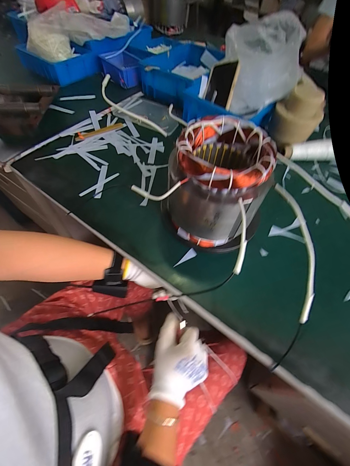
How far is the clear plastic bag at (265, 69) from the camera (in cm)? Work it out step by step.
Opposite edges: (258, 18), (258, 111)
Real span ≈ 23.1 cm
Apparent span = 111 - 18 = 93 px
Focal length ≈ 210 px
Distance from the camera = focal length * real span / apparent span = 210 * 23.1 / 93 = 52.2 cm
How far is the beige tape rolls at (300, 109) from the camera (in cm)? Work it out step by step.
Opposite edges: (320, 88), (274, 141)
Real span ≈ 17.8 cm
Apparent span = sqrt((320 - 274)^2 + (141 - 88)^2) = 70 px
Distance from the camera = focal length * real span / apparent span = 210 * 17.8 / 70 = 53.4 cm
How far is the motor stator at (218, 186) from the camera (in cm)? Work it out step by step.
Opposite edges: (217, 115), (216, 247)
Real span ≈ 21.5 cm
Apparent span = sqrt((217 - 216)^2 + (247 - 115)^2) = 132 px
Distance from the camera = focal length * real span / apparent span = 210 * 21.5 / 132 = 34.2 cm
